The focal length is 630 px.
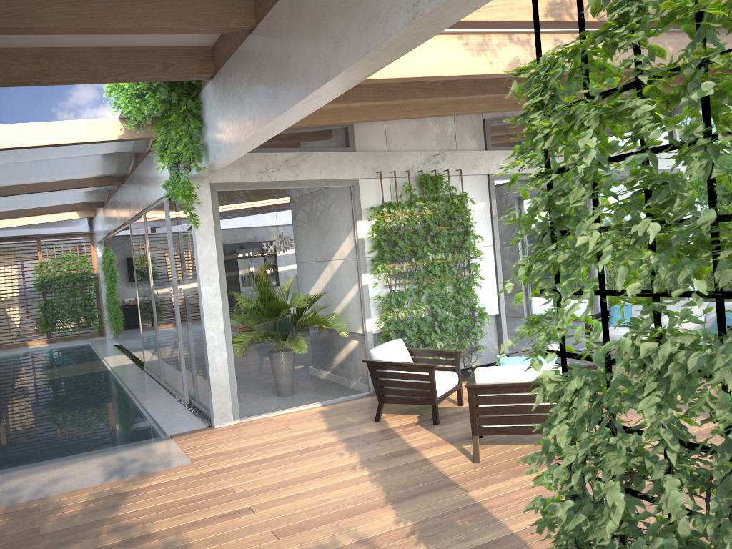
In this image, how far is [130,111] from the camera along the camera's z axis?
22.7ft

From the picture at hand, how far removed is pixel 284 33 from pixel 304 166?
339cm

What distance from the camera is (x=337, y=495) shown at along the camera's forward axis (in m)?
4.64

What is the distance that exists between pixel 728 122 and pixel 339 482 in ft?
13.0

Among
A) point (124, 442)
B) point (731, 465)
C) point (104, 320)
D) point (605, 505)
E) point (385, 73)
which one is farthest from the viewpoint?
point (104, 320)

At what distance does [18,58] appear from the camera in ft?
16.0

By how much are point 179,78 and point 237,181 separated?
1.66 metres

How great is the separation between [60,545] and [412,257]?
195 inches

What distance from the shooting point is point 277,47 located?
413cm

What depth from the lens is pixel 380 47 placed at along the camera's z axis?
2995mm

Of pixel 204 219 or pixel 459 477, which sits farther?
pixel 204 219

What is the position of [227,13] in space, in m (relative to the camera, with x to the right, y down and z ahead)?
(-0.97, -1.82, 4.43)

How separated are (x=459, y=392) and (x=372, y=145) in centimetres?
317

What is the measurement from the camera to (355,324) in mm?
7721

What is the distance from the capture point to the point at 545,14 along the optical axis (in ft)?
14.4

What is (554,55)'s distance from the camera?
6.83 ft

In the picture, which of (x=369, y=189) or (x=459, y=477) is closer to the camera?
(x=459, y=477)

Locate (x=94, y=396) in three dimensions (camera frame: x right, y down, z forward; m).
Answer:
(-4.20, 1.89, 9.82)

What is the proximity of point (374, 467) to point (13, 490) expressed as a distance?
3.11m

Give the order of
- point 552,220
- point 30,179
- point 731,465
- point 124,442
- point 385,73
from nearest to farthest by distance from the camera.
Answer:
point 731,465
point 552,220
point 385,73
point 124,442
point 30,179

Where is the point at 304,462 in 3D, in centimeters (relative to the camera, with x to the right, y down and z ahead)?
(-53, 162, 546)

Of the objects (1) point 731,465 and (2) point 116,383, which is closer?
(1) point 731,465

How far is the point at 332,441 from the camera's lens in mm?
5991
